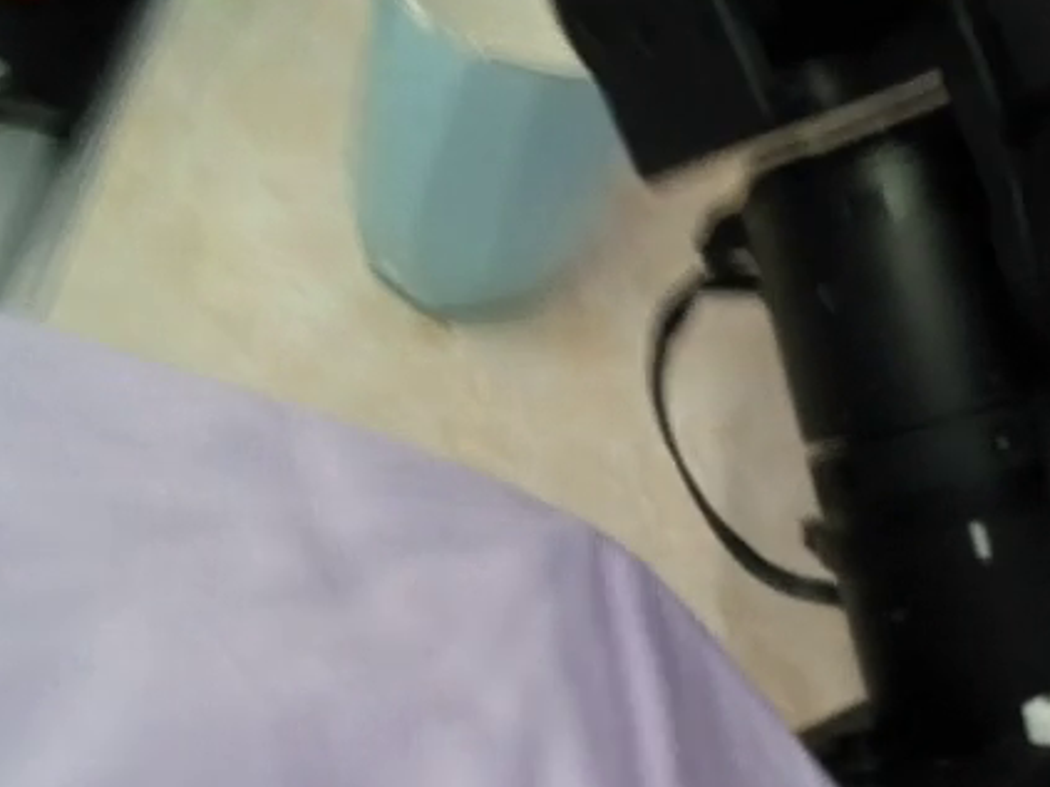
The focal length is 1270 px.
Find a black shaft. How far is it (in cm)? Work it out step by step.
Position in the image: (979, 604)
Endpoints: (858, 144), (1019, 709)
Span in pixels = sqrt((1019 - 858)^2 + (709 - 144)^2) = 587 px
Physical span: about 10.1 cm
Depth = focal length * physical span / span in pixels = 1270 * 10.1 / 587 = 21.9 cm
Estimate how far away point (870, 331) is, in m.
0.212
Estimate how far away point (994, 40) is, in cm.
17.6
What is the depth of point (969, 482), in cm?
21.2
